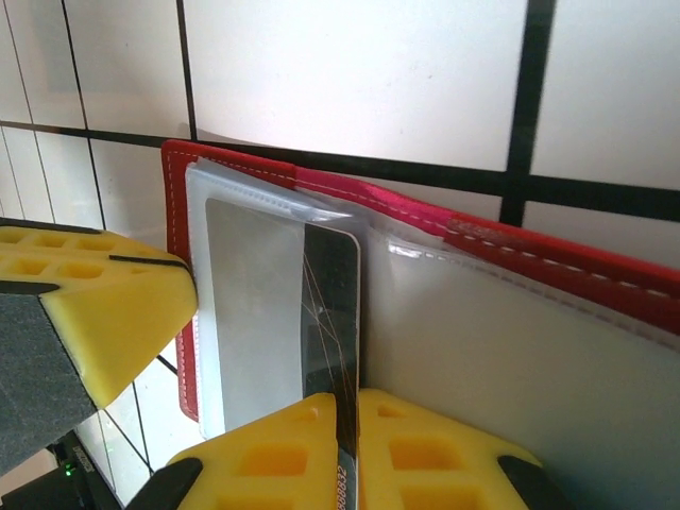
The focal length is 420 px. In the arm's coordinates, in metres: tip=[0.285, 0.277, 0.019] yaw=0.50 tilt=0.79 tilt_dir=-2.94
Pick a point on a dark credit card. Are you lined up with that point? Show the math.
Dark credit card: at (332, 308)
Going straight down, the gripper lands at: (369, 400)
Error right in the picture ≈ -0.002 m
Error up in the picture ≈ 0.025 m
Picture right, in the arm's axes = (cos(yaw), sin(yaw)) = (cos(0.50), sin(0.50)) = (0.878, 0.479)
Picture up, in the arm's axes = (-sin(yaw), cos(yaw)) = (-0.479, 0.878)
Move = error right · picture right + error up · picture up = -0.002 · (0.878, 0.479) + 0.025 · (-0.479, 0.878) = (-0.014, 0.021) m
Goal = tip + move = (0.285, 0.277) + (-0.014, 0.021) = (0.271, 0.298) m
Length of the move = √((-0.014)² + 0.021²) = 0.025 m
Lined up (within 0.02 m)? 0.025 ≥ 0.02, so no
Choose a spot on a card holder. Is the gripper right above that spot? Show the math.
Card holder: at (510, 239)
Going straight down, the gripper lands at: (369, 400)
Error right in the picture ≈ 0.031 m
Error up in the picture ≈ 0.044 m
Picture right, in the arm's axes = (cos(yaw), sin(yaw)) = (cos(0.50), sin(0.50)) = (0.878, 0.479)
Picture up, in the arm's axes = (-sin(yaw), cos(yaw)) = (-0.479, 0.878)
Move = error right · picture right + error up · picture up = 0.031 · (0.878, 0.479) + 0.044 · (-0.479, 0.878) = (0.006, 0.053) m
Goal = tip + move = (0.285, 0.277) + (0.006, 0.053) = (0.291, 0.330) m
Length of the move = √(0.006² + 0.053²) = 0.053 m
Lined up (within 0.02 m)? 0.053 ≥ 0.02, so no
